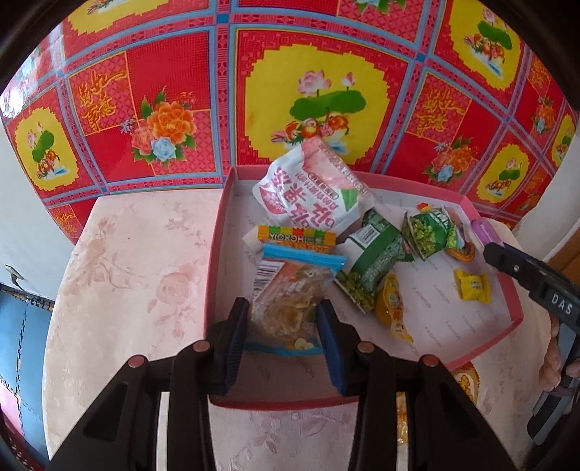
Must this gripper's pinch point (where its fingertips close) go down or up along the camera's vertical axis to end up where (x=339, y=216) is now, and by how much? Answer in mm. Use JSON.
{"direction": "up", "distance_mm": 56}

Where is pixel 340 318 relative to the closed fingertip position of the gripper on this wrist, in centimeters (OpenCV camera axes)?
(4.0, 1.3, 0.8)

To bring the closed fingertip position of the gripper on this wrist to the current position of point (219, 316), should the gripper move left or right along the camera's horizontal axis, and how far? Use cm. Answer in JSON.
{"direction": "left", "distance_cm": 3.6}

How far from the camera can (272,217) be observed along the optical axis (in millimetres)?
158

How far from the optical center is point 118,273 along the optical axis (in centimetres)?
13.9

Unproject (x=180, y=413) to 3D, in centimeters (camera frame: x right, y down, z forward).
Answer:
(-2.8, 4.7, 4.4)

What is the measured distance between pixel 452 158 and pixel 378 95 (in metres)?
0.123

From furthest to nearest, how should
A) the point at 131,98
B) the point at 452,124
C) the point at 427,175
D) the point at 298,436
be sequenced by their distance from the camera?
the point at 427,175, the point at 452,124, the point at 131,98, the point at 298,436

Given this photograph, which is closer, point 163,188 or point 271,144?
point 271,144

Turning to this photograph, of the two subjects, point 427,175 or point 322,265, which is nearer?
point 322,265

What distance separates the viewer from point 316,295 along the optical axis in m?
0.111

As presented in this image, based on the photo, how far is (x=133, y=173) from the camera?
17.6 cm

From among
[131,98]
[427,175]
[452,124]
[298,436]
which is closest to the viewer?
[298,436]

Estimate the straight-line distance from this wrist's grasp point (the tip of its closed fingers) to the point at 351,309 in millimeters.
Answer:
51

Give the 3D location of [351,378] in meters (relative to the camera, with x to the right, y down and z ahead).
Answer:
(0.024, 0.046, 0.065)

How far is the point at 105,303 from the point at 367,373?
0.171m

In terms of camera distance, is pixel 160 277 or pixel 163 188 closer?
pixel 160 277

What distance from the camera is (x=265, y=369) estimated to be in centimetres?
11.6

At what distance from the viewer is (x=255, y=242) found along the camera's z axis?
0.156 m

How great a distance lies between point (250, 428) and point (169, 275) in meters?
0.116

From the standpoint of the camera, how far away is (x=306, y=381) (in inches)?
4.49

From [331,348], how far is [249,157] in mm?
164

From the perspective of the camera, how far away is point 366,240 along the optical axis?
137 mm

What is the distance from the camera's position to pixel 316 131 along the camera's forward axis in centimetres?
16.5

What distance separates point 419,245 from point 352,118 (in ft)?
0.393

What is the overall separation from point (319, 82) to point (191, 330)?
0.194 metres

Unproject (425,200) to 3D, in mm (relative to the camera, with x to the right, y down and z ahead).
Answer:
(164, -52, 209)
